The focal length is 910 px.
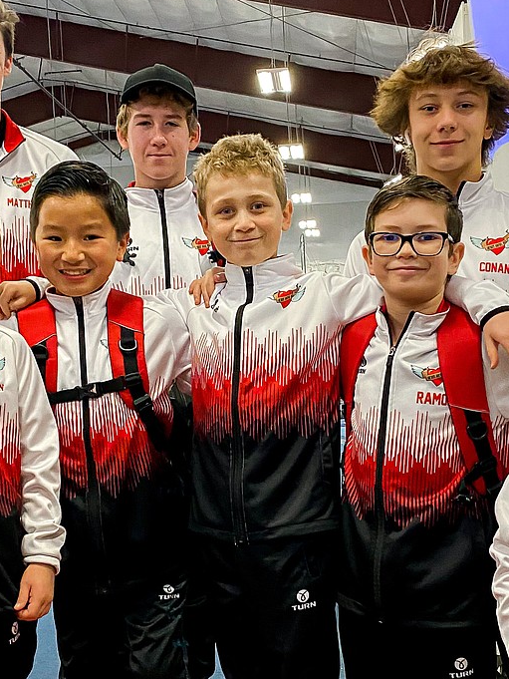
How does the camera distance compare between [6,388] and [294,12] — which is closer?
[6,388]

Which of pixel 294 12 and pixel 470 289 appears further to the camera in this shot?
pixel 294 12

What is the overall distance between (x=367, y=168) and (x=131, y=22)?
214 inches

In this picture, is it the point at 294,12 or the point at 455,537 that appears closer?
the point at 455,537

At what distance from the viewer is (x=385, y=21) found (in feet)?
32.0

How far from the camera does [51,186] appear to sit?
2.06m

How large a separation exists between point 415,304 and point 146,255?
101 centimetres

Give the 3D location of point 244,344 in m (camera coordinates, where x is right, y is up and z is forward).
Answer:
(-0.02, -0.01, 1.96)

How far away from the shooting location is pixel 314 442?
1.92 m

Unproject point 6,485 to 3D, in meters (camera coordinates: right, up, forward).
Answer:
(-0.52, -0.31, 1.87)

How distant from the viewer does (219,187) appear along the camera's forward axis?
2.02 meters

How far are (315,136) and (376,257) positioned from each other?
1590cm

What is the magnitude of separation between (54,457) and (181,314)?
0.48 metres

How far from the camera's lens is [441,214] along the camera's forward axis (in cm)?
186

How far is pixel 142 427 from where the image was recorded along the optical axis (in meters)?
2.03

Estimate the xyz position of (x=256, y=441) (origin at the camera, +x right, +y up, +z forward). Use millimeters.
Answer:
(4, -219, 1920)

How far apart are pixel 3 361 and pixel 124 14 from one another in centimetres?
1198

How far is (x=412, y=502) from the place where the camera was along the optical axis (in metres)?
1.80

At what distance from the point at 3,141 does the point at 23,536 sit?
112 centimetres

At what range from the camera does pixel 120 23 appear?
1340cm

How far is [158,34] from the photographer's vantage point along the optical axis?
44.7ft
